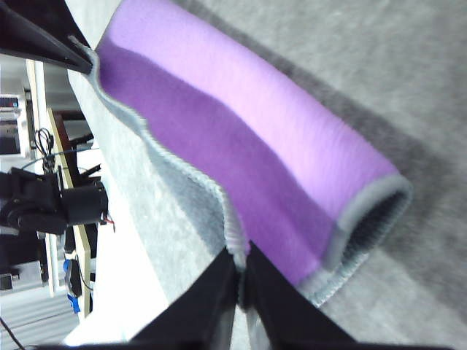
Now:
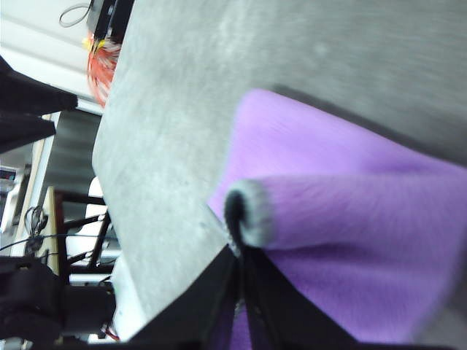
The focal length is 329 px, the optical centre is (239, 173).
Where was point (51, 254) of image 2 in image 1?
[63, 168]
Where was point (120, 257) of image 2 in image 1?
[102, 160]
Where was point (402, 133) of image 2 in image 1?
[228, 26]
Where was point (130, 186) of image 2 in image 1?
[96, 98]
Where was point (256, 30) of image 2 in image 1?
out of view
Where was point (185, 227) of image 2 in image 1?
hidden
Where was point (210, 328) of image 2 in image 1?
on the gripper
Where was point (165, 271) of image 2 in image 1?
[128, 166]
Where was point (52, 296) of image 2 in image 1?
[52, 197]
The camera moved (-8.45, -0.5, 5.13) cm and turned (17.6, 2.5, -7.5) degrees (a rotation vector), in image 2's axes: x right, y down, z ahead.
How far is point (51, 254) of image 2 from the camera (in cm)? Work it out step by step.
Same point in image 1: (63, 168)
Lens distortion: small
Corrected for the turn = (63, 168) rotated by (-17.6, -2.5, 7.5) degrees = (33, 247)
Disparity in x = 33 - 51 = -18 px
Pixels from centre = 33 - 239 = -206 px
Depth = (focal length * move right - pixels from centre * move ahead) / disparity = (329 * (-8.45) - (-206) * 5.13) / (-18) = (-2780.05 - (-1056.78)) / (-18) = -1723.27 / (-18) = 95.7 cm
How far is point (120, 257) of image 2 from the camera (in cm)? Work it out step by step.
Same point in image 1: (102, 160)
Lens distortion: small
Corrected for the turn = (102, 160) rotated by (-17.6, -2.5, 7.5) degrees = (77, 244)
Disparity in x = 77 - 120 = -43 px
Pixels from centre = 77 - 239 = -162 px
Depth = (focal length * move right - pixels from centre * move ahead) / disparity = (329 * (-8.45) - (-162) * 5.13) / (-43) = (-2780.05 - (-831.06)) / (-43) = -1948.99 / (-43) = 45.3 cm
